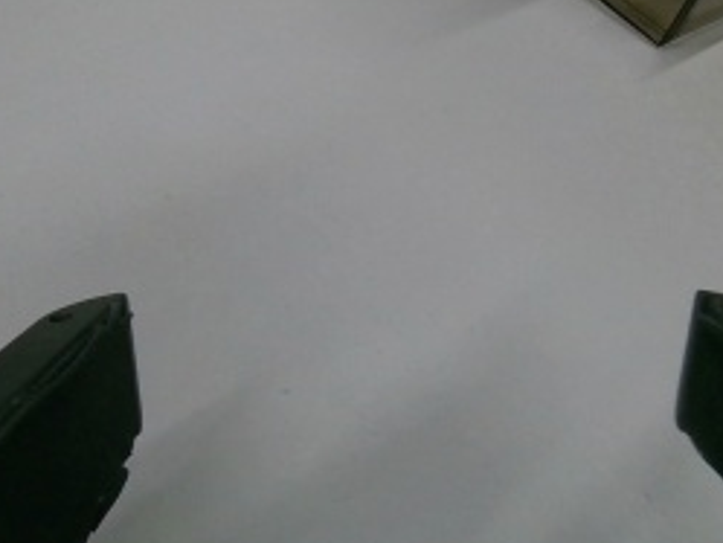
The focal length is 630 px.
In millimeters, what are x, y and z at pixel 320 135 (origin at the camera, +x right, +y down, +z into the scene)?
(-11, -36, 166)

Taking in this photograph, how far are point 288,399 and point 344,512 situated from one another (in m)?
0.02

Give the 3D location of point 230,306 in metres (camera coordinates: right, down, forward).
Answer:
(-0.028, 0.007, 0.132)

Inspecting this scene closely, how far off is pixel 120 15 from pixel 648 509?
187 mm

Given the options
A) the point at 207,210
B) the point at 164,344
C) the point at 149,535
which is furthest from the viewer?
the point at 207,210

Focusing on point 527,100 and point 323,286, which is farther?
point 527,100

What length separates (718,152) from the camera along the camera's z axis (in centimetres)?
18.1

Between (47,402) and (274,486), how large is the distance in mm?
56

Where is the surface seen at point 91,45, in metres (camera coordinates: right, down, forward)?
(-0.077, -0.064, 0.177)

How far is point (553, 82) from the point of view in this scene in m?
0.19

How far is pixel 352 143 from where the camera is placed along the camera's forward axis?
0.17 meters

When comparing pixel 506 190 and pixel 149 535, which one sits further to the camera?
pixel 506 190

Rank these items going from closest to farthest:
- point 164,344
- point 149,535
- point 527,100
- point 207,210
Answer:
point 149,535, point 164,344, point 207,210, point 527,100

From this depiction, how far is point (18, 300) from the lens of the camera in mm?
127

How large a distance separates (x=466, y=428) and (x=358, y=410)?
0.070ft

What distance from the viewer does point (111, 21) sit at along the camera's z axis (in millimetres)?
183

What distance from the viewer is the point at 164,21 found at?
18.6 cm

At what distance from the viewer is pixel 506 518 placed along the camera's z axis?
0.11 meters

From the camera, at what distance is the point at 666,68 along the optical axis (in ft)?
0.66

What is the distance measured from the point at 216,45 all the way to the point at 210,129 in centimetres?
3.6

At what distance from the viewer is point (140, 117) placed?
0.530ft
